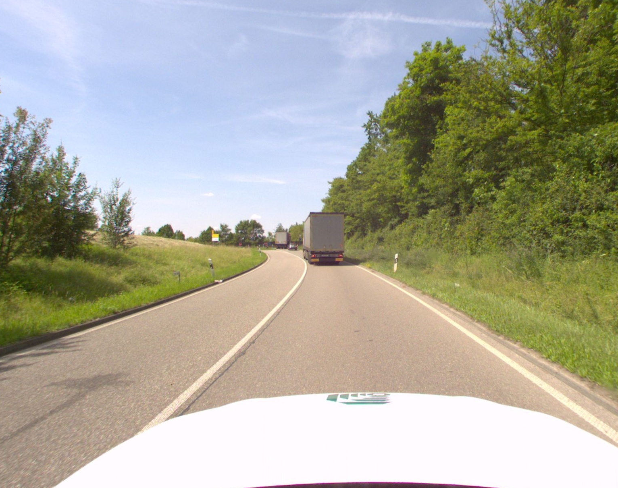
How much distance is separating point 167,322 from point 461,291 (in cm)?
723

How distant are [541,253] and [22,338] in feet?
37.4

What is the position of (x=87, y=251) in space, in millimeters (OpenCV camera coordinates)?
(-9345, 318, 18058)

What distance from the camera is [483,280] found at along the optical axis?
11.7m

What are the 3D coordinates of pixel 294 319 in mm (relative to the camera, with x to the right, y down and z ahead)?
(-232, 1543, 8172)

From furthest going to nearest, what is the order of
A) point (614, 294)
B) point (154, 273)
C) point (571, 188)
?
point (154, 273), point (571, 188), point (614, 294)

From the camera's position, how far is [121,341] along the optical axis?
23.5ft

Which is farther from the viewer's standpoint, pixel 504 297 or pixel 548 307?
pixel 504 297

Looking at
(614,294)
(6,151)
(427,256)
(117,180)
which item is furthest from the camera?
(117,180)

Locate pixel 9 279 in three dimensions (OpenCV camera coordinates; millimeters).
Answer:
(-8270, 987, 12040)

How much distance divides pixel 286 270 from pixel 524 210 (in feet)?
47.4

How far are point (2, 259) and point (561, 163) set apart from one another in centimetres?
1730

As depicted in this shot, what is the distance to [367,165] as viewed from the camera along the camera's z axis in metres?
45.7

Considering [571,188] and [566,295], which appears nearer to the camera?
[566,295]

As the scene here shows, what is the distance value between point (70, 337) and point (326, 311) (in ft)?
16.3

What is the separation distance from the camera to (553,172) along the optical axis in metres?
12.3

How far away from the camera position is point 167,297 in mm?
12741

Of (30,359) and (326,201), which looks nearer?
(30,359)

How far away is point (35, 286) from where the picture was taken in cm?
1244

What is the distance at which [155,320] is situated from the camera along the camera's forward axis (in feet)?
29.8

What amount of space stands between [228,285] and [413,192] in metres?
17.0

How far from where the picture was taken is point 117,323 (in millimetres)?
9004

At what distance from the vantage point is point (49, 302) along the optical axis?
1174 cm
